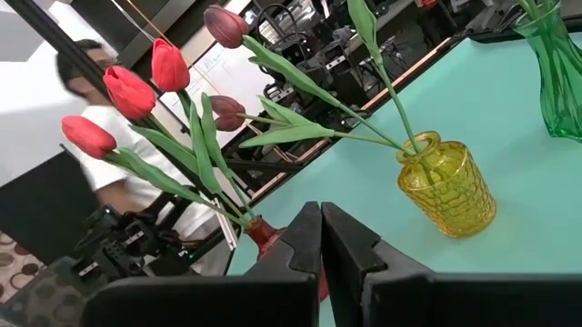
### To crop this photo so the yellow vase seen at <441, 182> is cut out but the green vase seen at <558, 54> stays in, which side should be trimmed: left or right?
left

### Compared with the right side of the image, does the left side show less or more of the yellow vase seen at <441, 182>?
less

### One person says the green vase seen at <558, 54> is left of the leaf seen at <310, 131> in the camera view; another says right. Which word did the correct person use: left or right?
right

